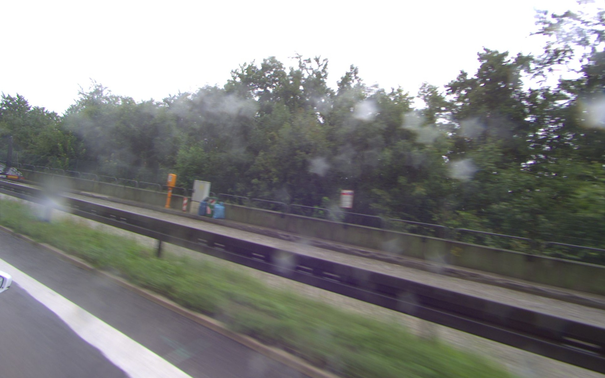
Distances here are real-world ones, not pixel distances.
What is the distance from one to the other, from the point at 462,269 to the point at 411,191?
244 inches

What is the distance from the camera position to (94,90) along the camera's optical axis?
42833 millimetres

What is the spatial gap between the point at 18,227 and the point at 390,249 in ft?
31.6

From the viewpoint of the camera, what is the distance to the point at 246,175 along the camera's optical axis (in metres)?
20.4

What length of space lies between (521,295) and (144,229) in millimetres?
8362

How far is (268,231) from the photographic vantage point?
12.2 m

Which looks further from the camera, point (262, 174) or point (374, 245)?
point (262, 174)

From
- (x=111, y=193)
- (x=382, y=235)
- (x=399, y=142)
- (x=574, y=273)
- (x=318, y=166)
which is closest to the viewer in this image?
(x=574, y=273)

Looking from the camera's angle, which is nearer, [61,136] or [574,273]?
[574,273]

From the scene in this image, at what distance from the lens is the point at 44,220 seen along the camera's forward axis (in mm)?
6746

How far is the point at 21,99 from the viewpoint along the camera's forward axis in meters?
51.3

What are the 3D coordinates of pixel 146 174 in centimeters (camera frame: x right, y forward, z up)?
(-1290, 2548, 179)

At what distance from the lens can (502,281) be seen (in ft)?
27.0

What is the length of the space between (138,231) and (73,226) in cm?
294

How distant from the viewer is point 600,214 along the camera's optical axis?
428 inches

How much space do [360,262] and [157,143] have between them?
837 inches

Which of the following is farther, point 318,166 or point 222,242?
point 318,166

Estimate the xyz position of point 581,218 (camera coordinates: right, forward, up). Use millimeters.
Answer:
(11730, 13141, -839)

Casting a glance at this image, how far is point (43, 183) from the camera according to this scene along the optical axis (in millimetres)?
22436

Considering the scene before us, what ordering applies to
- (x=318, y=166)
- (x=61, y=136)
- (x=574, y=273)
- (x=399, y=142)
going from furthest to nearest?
(x=61, y=136)
(x=318, y=166)
(x=399, y=142)
(x=574, y=273)

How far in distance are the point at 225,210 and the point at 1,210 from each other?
8.03 meters

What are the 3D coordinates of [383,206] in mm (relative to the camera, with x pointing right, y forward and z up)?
(3845, 15081, -428)

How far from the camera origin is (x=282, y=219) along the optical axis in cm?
1285
